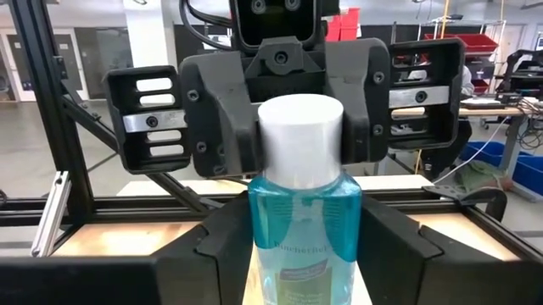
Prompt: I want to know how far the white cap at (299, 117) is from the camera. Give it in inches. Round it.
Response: 3 in

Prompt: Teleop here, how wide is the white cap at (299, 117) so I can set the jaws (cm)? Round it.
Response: 2 cm

